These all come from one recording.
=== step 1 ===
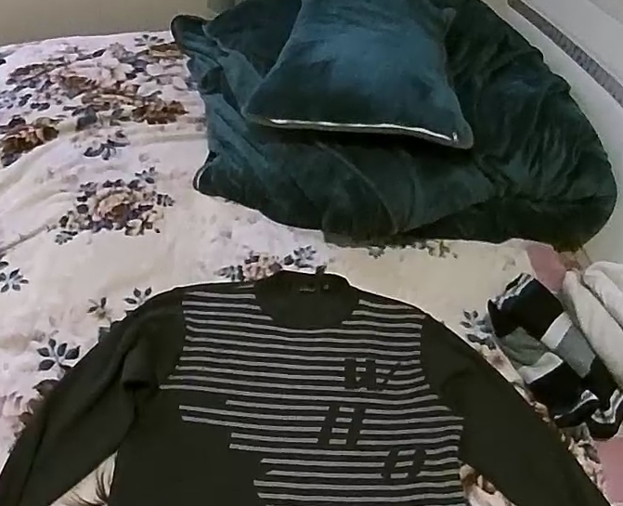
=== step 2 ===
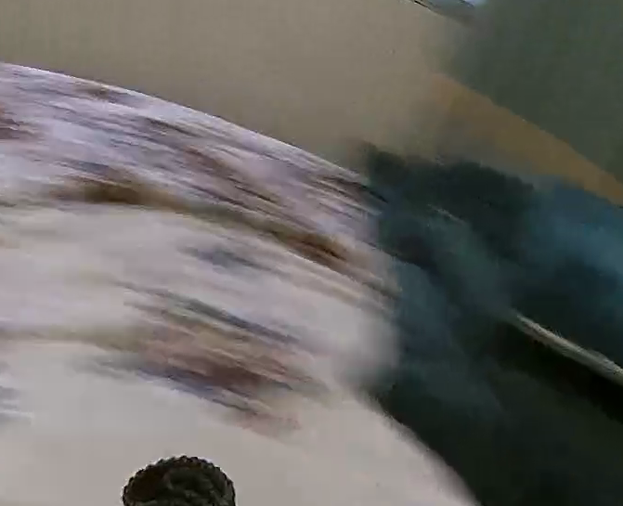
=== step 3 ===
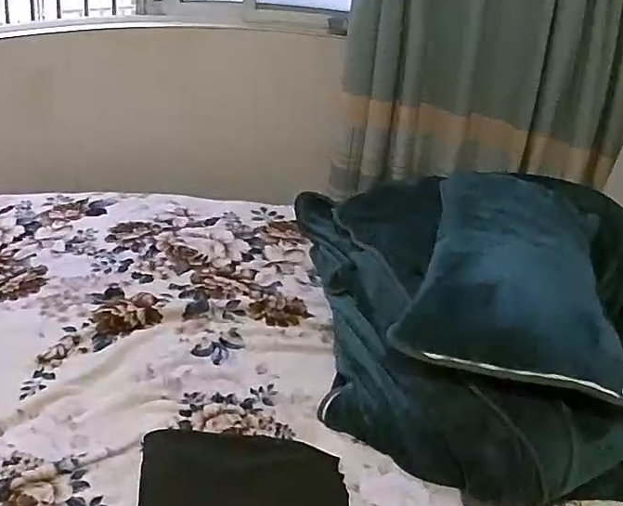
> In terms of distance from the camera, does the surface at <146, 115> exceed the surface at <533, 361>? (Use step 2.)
yes
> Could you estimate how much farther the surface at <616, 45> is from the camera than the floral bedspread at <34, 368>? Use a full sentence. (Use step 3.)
Compared with the floral bedspread at <34, 368>, the surface at <616, 45> is farther from the lens by 0.622 metres.
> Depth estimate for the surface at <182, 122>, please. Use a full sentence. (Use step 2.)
Seen from the camera, the surface at <182, 122> lies at a depth of 1.178 metres.
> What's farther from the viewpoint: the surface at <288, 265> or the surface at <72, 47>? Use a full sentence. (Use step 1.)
Of the surface at <288, 265> and the surface at <72, 47>, the one farther from the camera is the surface at <72, 47>.
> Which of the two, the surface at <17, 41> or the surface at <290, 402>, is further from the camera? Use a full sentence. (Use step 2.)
When the surface at <17, 41> and the surface at <290, 402> are compared by camera distance, the farther is the surface at <17, 41>.
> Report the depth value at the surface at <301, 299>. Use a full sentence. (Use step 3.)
Measured from the camera, the surface at <301, 299> is 1.167 metres away.
